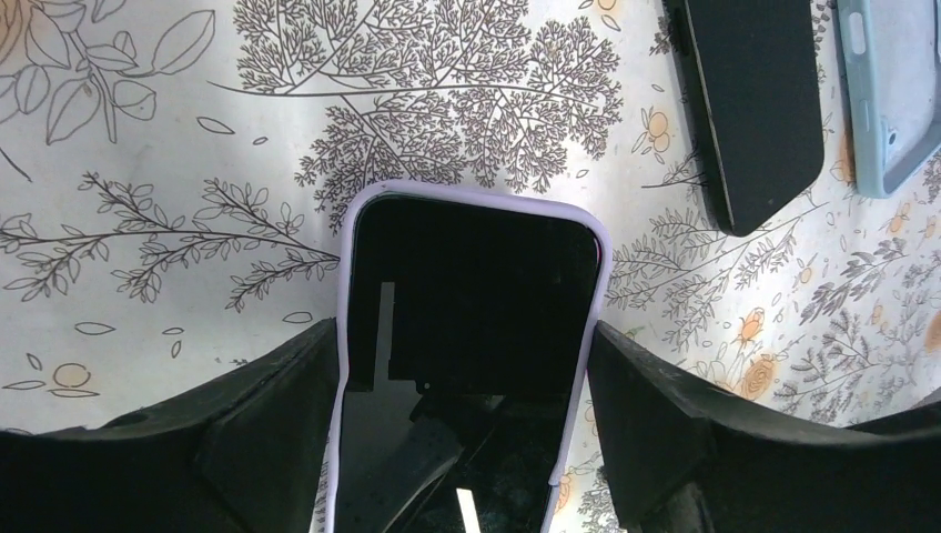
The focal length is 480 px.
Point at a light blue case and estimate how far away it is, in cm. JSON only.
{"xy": [890, 32], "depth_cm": 24.1}
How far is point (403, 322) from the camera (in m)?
0.135
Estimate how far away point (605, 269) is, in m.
0.133
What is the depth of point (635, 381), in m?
0.101
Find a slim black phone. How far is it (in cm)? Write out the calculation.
Pixel: (475, 274)
Edges: (348, 360), (583, 369)
Size in pixels = √((583 - 348)² + (369 - 360)²) = 235 px
Physical size ≈ 6.9 cm
Depth = focal length · physical size / size in pixels = 480 · 6.9 / 235 = 14.1 cm
